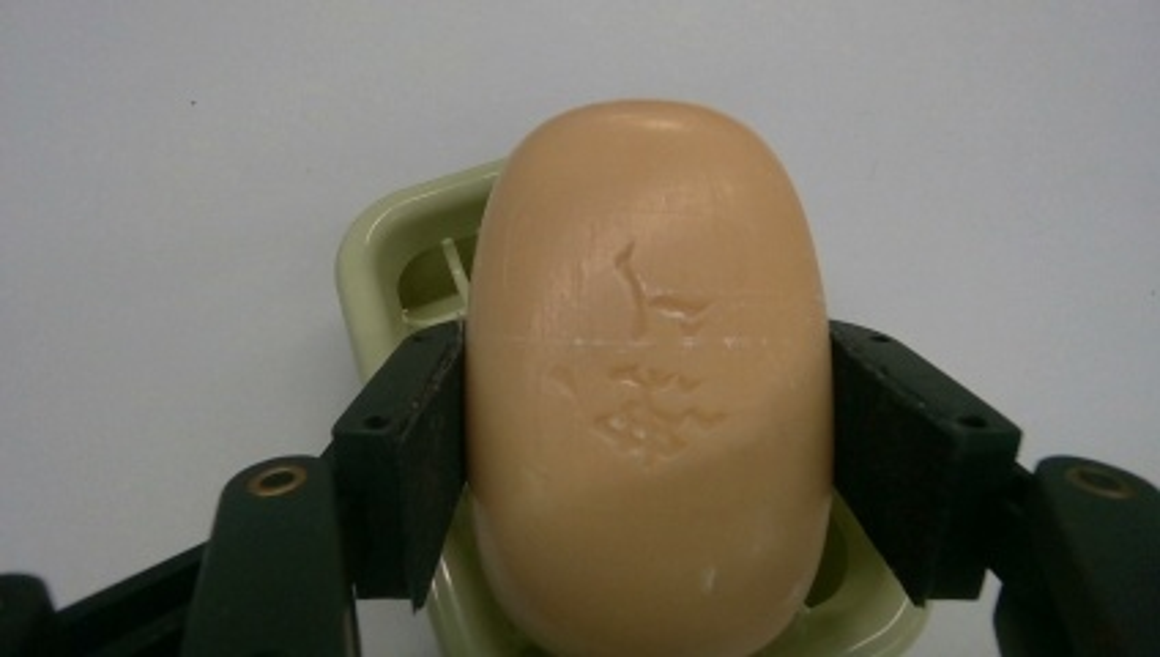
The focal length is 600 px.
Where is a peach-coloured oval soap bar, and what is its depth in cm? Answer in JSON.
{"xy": [649, 414], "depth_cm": 7.0}
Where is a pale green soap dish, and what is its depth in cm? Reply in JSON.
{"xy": [409, 245], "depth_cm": 13.5}
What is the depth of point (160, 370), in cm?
14.7
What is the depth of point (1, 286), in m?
0.157
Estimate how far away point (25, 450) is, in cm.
13.8
